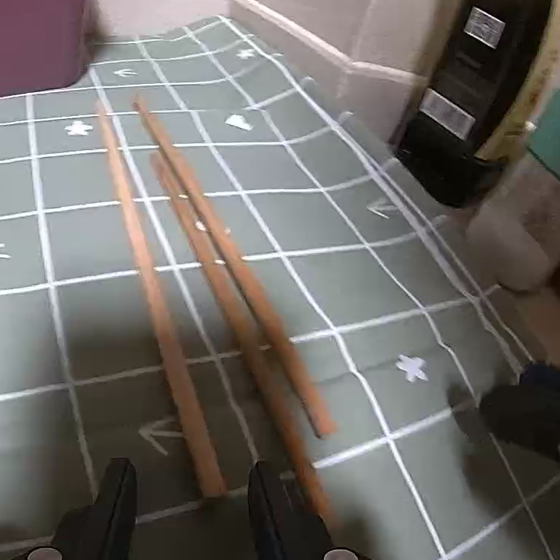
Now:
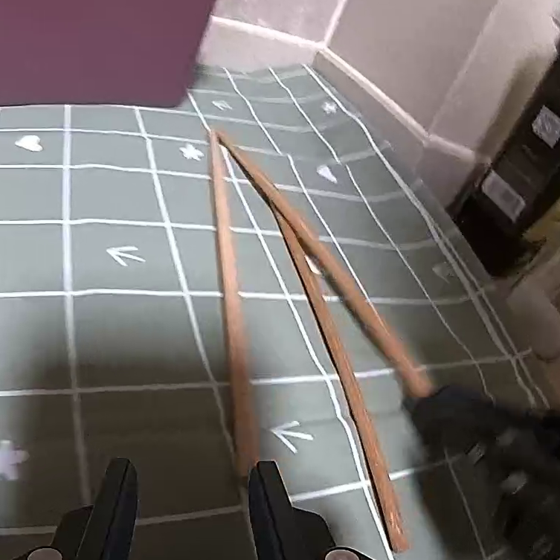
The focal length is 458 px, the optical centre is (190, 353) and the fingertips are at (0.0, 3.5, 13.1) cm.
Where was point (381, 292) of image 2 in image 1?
[304, 243]
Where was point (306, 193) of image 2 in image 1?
[212, 147]
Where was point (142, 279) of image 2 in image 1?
[8, 277]
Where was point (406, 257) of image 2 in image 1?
[335, 199]
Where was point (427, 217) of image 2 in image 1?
[359, 151]
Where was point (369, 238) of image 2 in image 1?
[289, 184]
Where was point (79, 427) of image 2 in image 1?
out of view
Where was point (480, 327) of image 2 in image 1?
[432, 267]
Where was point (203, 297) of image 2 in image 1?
[76, 284]
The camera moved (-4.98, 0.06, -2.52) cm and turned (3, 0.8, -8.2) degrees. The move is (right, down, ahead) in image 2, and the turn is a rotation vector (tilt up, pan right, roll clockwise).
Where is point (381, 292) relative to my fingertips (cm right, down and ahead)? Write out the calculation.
In image 1: (304, 243)
Lens distortion: too large to triangulate
Estimated depth ~ 23.3 cm
Right of the camera ~ 10.4 cm
Down from the camera ~ -3.3 cm
Offset = (right, down, depth) - fingertips = (10.4, -3.3, 23.3) - (0.0, 3.5, 13.1) = (10.4, -6.8, 10.2) cm
Between the fingers? no
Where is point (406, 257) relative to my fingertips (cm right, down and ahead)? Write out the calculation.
In image 1: (335, 199)
Lens distortion: too large to triangulate
Estimated depth ~ 26.1 cm
Right of the camera ~ 13.6 cm
Down from the camera ~ -6.0 cm
Offset = (right, down, depth) - fingertips = (13.6, -6.0, 26.1) - (0.0, 3.5, 13.1) = (13.6, -9.5, 13.0) cm
Between the fingers? no
